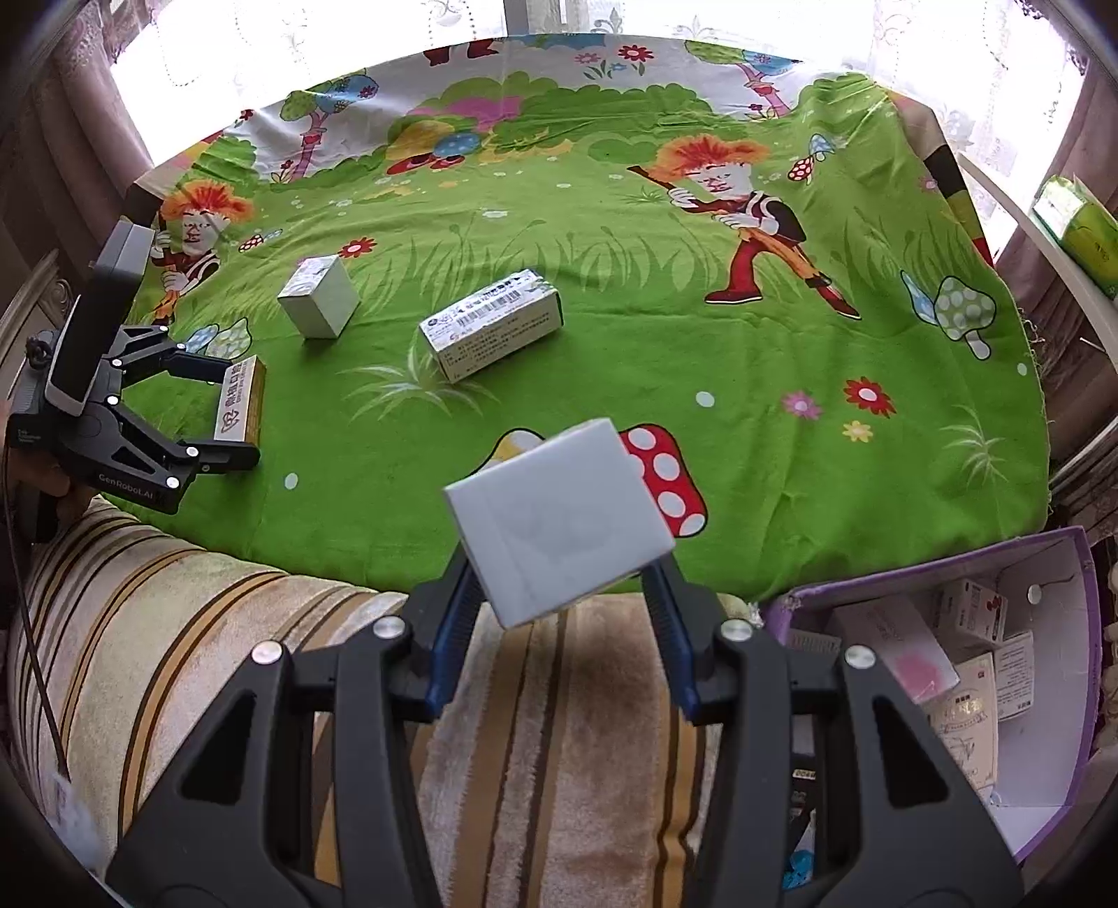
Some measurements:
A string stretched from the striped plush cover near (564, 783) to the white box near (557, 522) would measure 0.068 m.
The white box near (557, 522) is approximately 0.039 m in width.
